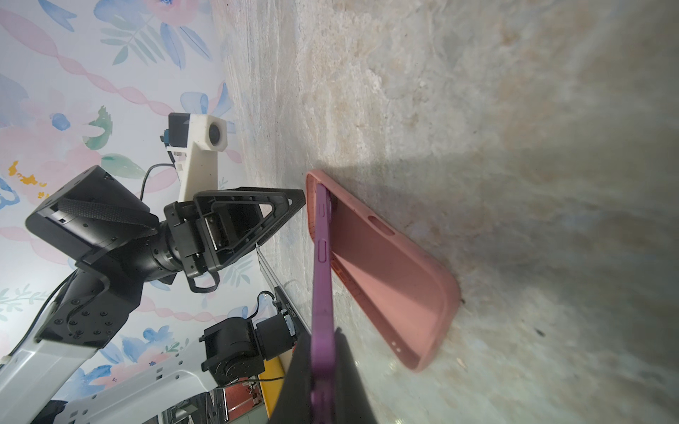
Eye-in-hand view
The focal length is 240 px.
What's the as-the-crow-flies distance from the surface at column 570, row 351 to the surface at column 115, row 286 (cm)?
=> 33.2 centimetres
What's the as-the-crow-flies distance from the surface at column 291, row 333 to the surface at column 320, row 327 (cm)?
=> 38.8 centimetres
What's the as-the-crow-flies distance from the surface at column 452, row 77 to the surface at column 79, row 112 (cm)?
=> 68.9 centimetres
How far back from the lens is the surface at column 570, row 351 (cm)?
=> 7.8 centimetres
distance from camera to the surface at column 79, row 112 (cm)?
=> 48.7 centimetres
Give me the range from the camera to the surface at column 452, row 77. Report lengths in cm.
=> 9.2 centimetres
In this picture, how far from the camera is the surface at column 115, row 286 (cm)?
=> 23.9 centimetres
In terms of distance to the camera, which is greater: the surface at column 508, row 389 or the surface at column 291, row 333?
=> the surface at column 291, row 333
